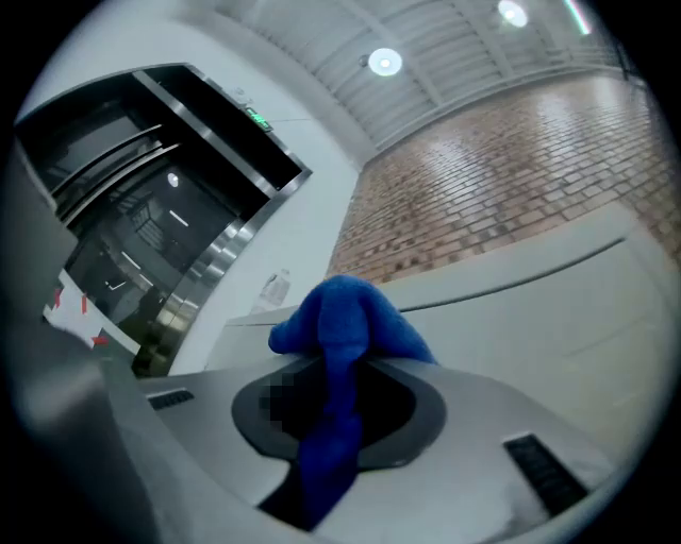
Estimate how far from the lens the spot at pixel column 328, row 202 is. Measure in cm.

approximately 150.8 centimetres

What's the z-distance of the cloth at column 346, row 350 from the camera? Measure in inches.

approximately 3.6 inches

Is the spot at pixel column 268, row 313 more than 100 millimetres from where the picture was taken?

yes

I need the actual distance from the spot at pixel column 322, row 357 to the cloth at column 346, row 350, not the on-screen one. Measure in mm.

approximately 15 millimetres

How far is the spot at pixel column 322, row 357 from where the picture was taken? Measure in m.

approximately 0.091 metres

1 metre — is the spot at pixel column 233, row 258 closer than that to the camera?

yes

